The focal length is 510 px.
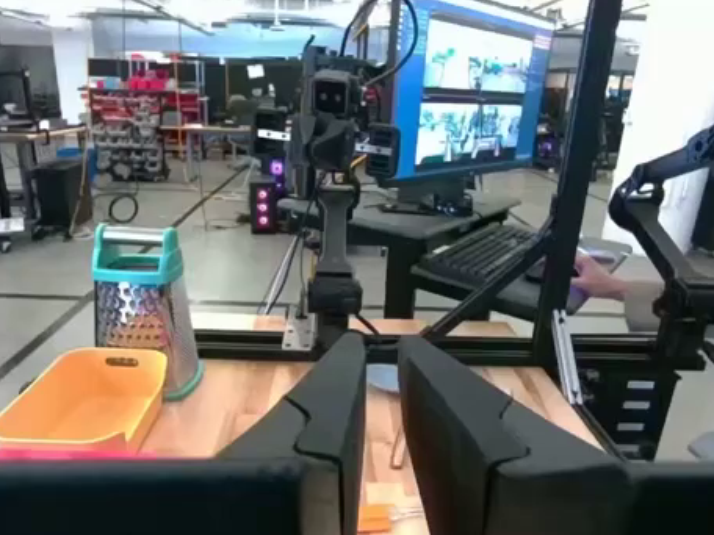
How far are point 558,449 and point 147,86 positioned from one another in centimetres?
443.1

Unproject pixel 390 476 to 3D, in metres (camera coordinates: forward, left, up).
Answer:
(0.519, -0.034, -0.214)

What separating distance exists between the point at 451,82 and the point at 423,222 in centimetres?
29.6

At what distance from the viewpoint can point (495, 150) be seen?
44.05 inches

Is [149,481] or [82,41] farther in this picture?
[82,41]

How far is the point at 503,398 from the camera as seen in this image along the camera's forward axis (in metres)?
0.08

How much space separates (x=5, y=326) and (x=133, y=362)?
220.3 centimetres

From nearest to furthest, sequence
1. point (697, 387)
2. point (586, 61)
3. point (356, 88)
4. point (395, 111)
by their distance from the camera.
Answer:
point (356, 88)
point (586, 61)
point (395, 111)
point (697, 387)

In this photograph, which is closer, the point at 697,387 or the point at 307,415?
the point at 307,415

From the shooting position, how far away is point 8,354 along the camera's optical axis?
81.78 inches

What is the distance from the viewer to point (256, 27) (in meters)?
3.97

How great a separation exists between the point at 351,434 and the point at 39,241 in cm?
370.6

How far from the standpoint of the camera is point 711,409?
197.5cm

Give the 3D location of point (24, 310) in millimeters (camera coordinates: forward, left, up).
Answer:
(2401, 1631, -211)

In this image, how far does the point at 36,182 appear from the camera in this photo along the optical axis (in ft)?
10.84

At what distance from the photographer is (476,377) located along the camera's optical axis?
8.4 centimetres

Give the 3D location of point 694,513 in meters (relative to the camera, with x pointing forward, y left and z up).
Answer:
(0.037, -0.024, -0.018)

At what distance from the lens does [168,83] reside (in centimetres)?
393.0

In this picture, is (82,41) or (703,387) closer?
(703,387)

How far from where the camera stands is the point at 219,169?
445.2 cm

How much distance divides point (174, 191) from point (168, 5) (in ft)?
4.71

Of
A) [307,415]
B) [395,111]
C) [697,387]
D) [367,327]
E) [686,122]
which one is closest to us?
[307,415]

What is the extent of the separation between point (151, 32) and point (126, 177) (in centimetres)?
117.6
